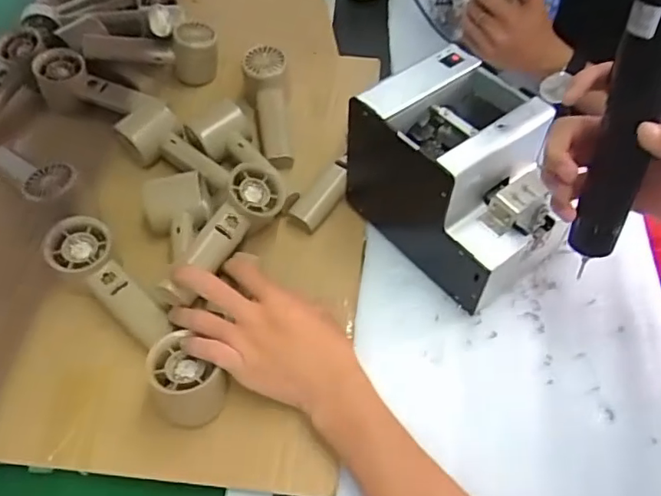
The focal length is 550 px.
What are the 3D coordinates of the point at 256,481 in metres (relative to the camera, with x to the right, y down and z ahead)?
(-0.057, 0.181, 0.428)

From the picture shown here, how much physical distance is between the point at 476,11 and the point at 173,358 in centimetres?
50.0

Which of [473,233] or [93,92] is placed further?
[93,92]

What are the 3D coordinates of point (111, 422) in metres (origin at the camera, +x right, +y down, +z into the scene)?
(-0.202, 0.161, 0.508)

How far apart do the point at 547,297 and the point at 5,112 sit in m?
0.68

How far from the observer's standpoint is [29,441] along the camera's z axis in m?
0.49

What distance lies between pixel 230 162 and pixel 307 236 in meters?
0.14

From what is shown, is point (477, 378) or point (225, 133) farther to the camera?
point (225, 133)

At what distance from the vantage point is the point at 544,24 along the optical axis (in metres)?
0.65

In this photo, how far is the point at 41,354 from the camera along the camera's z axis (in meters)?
0.51

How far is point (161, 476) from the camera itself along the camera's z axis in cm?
42.7

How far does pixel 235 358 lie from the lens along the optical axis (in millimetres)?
424

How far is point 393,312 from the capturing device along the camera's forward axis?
522 millimetres

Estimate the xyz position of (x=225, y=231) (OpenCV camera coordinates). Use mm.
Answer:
(-97, -15, 513)

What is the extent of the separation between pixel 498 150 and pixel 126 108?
454 mm

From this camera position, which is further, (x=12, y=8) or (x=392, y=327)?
(x=12, y=8)

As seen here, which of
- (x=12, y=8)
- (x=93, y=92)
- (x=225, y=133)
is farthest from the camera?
(x=12, y=8)

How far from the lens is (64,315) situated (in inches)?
20.32

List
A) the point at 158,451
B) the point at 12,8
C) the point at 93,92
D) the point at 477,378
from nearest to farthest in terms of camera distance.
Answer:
the point at 158,451 → the point at 477,378 → the point at 93,92 → the point at 12,8

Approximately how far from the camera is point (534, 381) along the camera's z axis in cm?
47.4

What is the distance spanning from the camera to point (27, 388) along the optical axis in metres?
0.50

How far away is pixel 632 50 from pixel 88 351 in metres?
0.50

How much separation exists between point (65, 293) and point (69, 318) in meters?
0.02
